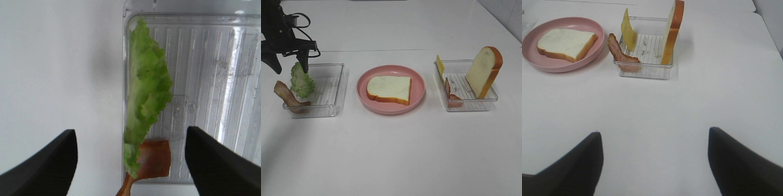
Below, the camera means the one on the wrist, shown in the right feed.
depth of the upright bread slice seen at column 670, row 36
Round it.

The distance from the camera to the upright bread slice seen at column 670, row 36 is 17 inches.

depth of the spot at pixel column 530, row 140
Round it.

The distance from the camera to the spot at pixel column 530, row 140 is 15 inches.

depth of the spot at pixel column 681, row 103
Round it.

The distance from the camera to the spot at pixel column 681, row 103 is 17 inches.

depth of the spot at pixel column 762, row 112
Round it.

The distance from the camera to the spot at pixel column 762, row 112 is 16 inches.

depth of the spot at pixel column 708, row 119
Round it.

The distance from the camera to the spot at pixel column 708, row 119 is 16 inches.

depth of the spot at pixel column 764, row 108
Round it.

The distance from the camera to the spot at pixel column 764, row 108 is 17 inches.

